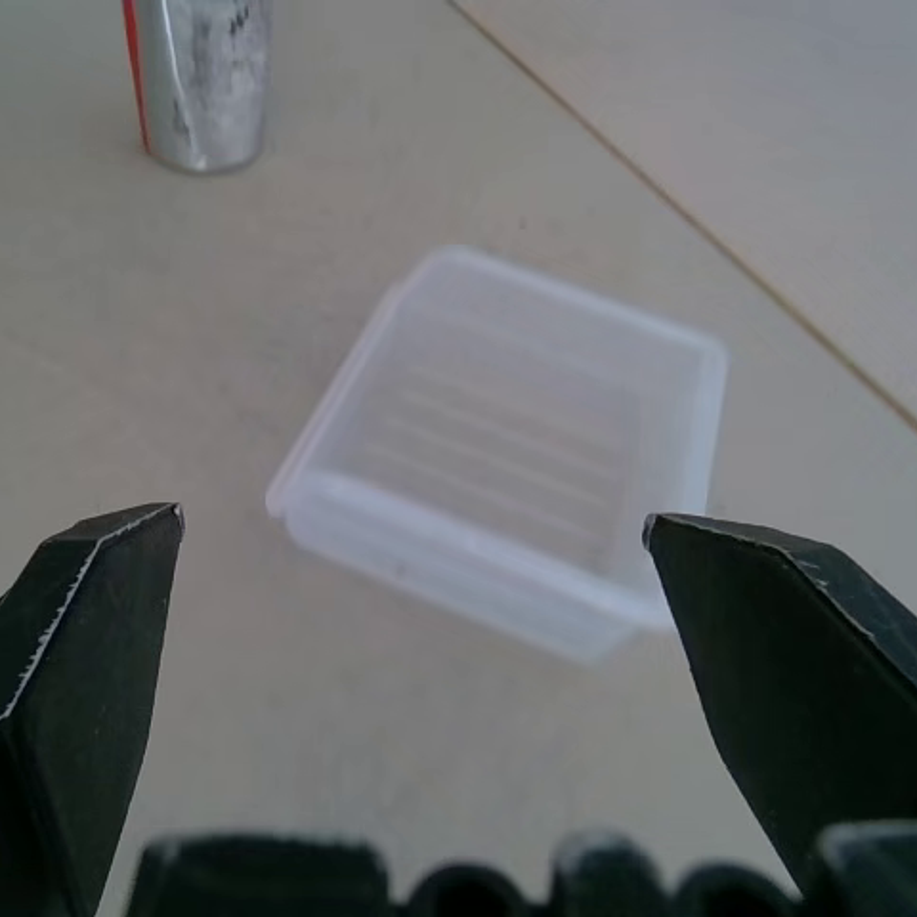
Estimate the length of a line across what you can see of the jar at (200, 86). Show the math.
True size ≈ 5.2 cm
Endpoints: (134, 86), (266, 86)
Apparent size = 266 - 134 = 132 px
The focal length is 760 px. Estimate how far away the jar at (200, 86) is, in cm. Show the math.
Distance from the camera = focal length · true size / apparent size = 760 · 5.2 / 132 = 29.9 cm
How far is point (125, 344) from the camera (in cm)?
26.0
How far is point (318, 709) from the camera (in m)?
0.192
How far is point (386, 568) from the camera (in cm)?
21.7
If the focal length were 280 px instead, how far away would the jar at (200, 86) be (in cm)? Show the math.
Distance from the camera = focal length · true size / apparent size = 280 · 5.2 / 132 = 11.0 cm
